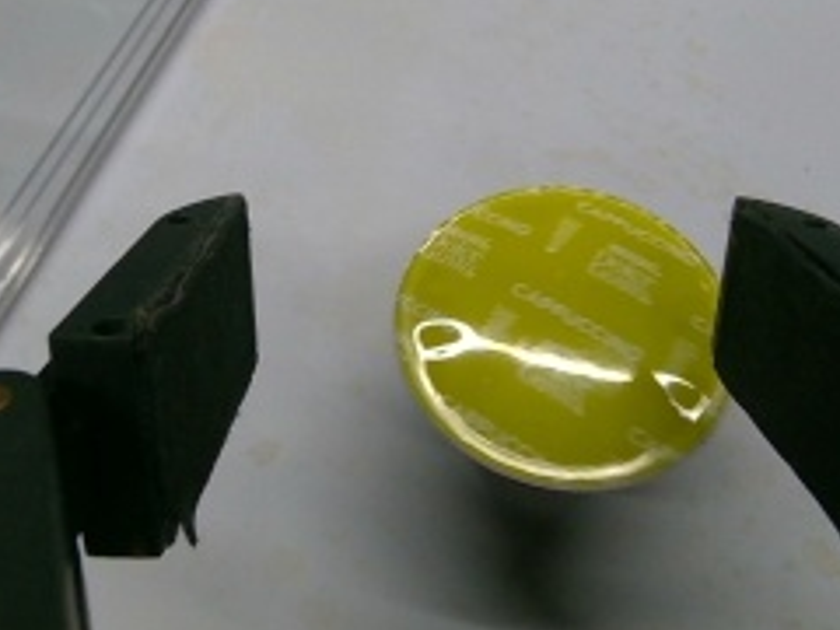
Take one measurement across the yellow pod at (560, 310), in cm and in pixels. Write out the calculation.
Actual span ~ 5.1 cm
Endpoints: (560, 187), (560, 488)
Span in pixels = 488 - 187 = 301 px
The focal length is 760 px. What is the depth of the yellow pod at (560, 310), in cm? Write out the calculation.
Distance from the camera = focal length * actual span / span in pixels = 760 * 5.1 / 301 = 12.9 cm
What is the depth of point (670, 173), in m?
0.19
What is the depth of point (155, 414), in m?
0.07
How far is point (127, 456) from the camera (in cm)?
7.1
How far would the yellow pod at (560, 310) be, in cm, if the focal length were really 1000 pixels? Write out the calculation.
Distance from the camera = focal length * actual span / span in pixels = 1000 * 5.1 / 301 = 16.9 cm
